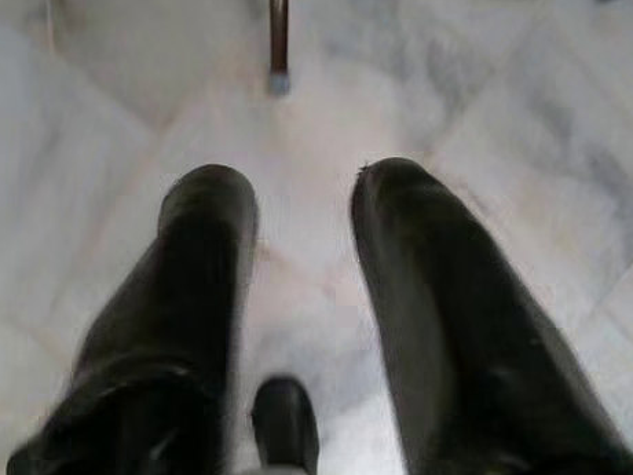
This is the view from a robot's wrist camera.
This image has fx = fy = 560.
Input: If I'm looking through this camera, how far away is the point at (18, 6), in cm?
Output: 68.2cm
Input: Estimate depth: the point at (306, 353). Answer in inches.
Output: 25.0in
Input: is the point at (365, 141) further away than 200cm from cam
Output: no
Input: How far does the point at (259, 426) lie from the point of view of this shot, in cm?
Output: 59.5cm
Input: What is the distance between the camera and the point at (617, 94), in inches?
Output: 27.6in
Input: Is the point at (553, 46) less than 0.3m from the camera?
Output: no
